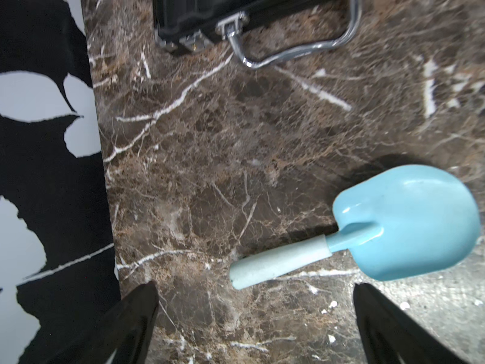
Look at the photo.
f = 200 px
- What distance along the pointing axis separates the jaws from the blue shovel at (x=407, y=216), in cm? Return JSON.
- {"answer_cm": 6.1}
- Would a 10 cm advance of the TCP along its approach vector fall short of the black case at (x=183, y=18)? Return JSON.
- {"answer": true}
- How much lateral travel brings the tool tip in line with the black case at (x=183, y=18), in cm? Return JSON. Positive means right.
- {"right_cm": -6.8}
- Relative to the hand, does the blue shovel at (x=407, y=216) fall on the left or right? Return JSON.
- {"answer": "right"}
